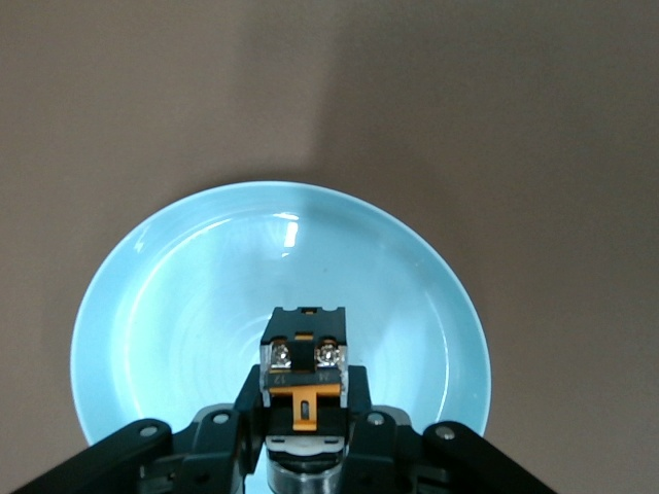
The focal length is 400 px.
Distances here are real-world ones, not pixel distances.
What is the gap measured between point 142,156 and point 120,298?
6.4 cm

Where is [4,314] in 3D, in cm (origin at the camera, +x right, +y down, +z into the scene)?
(-16.0, 3.1, 19.3)

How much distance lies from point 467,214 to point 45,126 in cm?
19.1

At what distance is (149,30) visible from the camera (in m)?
0.165

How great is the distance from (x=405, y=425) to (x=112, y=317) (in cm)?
13.7

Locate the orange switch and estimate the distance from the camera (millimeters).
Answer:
(308, 369), 126 millimeters

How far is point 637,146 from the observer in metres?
0.168

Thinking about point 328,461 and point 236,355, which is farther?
point 236,355

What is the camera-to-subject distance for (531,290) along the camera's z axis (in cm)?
18.2

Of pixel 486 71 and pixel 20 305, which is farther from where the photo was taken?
pixel 20 305

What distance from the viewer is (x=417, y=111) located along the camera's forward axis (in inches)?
6.64

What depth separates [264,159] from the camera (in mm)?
175

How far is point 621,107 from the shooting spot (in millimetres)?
166

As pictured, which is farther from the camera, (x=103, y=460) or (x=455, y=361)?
(x=455, y=361)

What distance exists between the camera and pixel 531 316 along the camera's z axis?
0.185 meters

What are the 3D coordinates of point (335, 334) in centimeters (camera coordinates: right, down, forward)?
(0.1, 2.8, 13.4)

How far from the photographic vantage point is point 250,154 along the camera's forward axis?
0.572 feet

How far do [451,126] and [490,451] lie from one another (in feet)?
0.411
